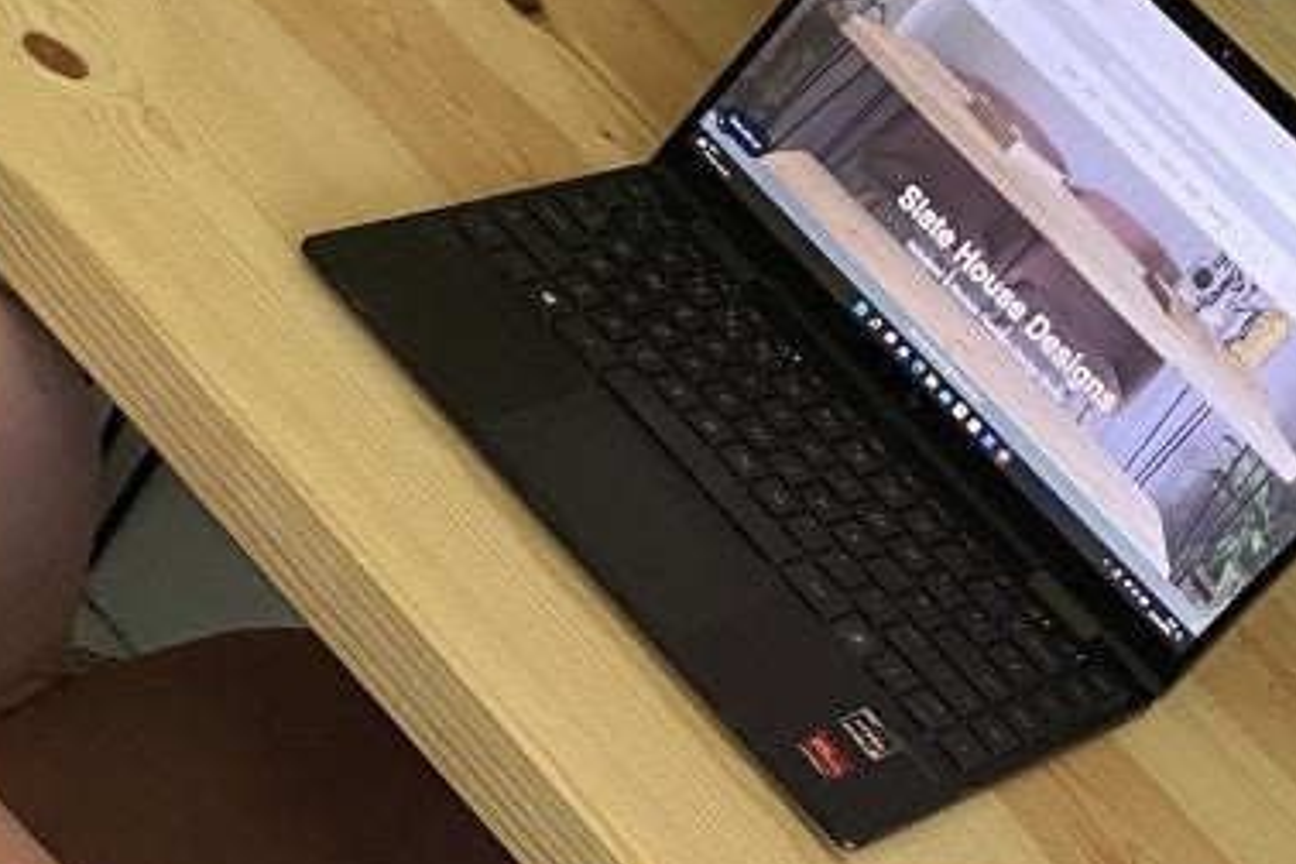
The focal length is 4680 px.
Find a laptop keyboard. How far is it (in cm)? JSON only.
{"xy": [804, 474], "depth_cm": 154.5}
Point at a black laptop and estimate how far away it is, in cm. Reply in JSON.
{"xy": [944, 341], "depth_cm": 158.1}
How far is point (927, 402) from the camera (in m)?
1.584
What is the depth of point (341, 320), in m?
1.495
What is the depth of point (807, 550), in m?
1.526
